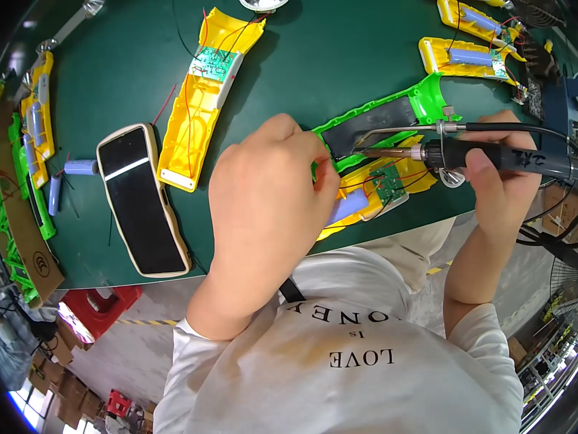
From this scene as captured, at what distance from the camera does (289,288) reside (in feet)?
1.073

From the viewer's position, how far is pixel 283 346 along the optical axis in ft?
0.655

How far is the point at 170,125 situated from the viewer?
16.2 cm

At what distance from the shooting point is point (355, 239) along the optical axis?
22.8 cm

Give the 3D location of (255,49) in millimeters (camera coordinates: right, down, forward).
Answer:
(-30, -138, 147)

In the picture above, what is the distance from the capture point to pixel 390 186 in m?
0.181

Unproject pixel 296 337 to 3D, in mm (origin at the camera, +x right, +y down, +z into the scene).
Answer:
(7, 127, 213)

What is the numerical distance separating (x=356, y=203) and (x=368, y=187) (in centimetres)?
1.8

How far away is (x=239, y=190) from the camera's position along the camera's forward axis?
12.4 centimetres

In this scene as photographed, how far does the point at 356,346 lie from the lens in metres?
0.190

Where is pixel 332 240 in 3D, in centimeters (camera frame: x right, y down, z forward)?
(4.4, 2.3, 22.5)

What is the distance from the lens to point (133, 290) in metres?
1.115

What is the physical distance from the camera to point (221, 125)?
0.177 metres
